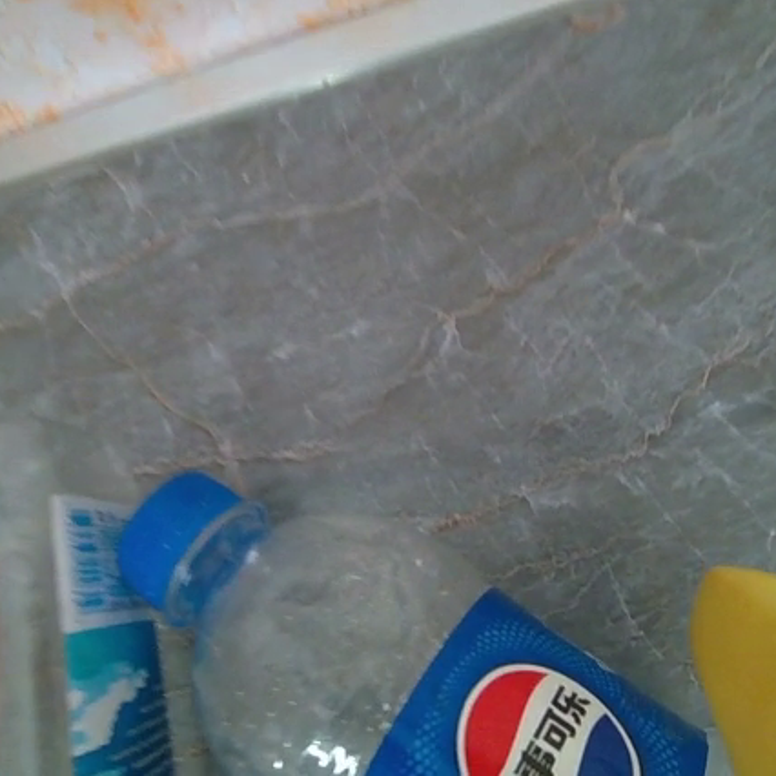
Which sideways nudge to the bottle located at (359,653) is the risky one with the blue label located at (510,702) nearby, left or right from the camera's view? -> Right.
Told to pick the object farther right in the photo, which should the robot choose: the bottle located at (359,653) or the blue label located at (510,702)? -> The blue label.
